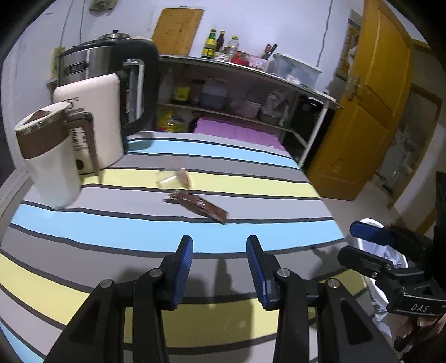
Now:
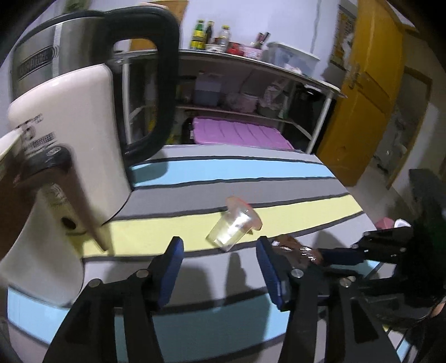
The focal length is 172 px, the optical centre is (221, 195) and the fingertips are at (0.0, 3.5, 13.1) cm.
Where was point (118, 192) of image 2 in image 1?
[114, 152]
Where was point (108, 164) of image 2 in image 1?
[111, 133]
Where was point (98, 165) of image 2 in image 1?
[105, 131]
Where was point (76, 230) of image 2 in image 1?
[82, 171]
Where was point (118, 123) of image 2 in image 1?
[121, 109]
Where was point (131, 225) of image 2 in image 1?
[118, 171]
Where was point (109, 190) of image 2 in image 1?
[109, 150]
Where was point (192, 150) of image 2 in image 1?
[175, 135]
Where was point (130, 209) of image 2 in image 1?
[120, 163]
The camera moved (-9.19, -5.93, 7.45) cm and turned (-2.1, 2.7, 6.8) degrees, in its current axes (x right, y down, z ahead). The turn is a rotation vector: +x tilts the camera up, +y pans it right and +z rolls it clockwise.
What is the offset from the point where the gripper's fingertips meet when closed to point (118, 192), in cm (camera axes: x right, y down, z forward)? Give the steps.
In image 1: (114, 152)
Lens distortion: too large to triangulate
Estimated depth: about 16.7 cm
Right of the camera: about -11.5 cm
Down from the camera: about -0.3 cm
From the fingertips = (right, down, depth) - fingertips = (-11.5, -0.3, 16.7) - (0.0, 3.5, 13.1) = (-11.5, -3.8, 3.6) cm
Between the fingers? no
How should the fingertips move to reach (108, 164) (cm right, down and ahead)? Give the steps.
In image 1: (111, 133)
Lens distortion: too large to triangulate
Estimated depth: about 14.0 cm
Right of the camera: about -11.0 cm
Down from the camera: about -3.0 cm
From the fingertips = (right, down, depth) - fingertips = (-11.0, -3.0, 14.0) - (0.0, 3.5, 13.1) = (-11.0, -6.5, 0.9) cm
Between the fingers? no
